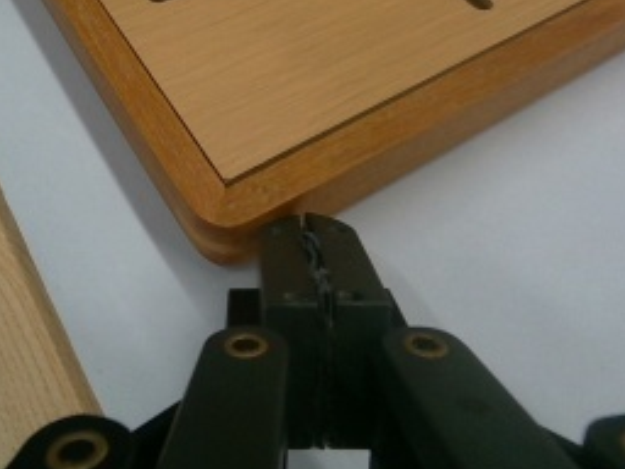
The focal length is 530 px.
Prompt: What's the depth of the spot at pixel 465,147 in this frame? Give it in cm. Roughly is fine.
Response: Approximately 14 centimetres

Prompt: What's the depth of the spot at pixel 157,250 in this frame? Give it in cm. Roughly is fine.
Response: Approximately 12 centimetres

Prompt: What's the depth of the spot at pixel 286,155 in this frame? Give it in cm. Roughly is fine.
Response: Approximately 10 centimetres

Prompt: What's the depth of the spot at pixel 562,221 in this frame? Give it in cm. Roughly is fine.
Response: Approximately 13 centimetres

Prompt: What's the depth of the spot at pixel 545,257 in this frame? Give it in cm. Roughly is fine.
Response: Approximately 13 centimetres

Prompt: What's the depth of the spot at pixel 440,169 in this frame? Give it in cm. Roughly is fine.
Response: Approximately 13 centimetres

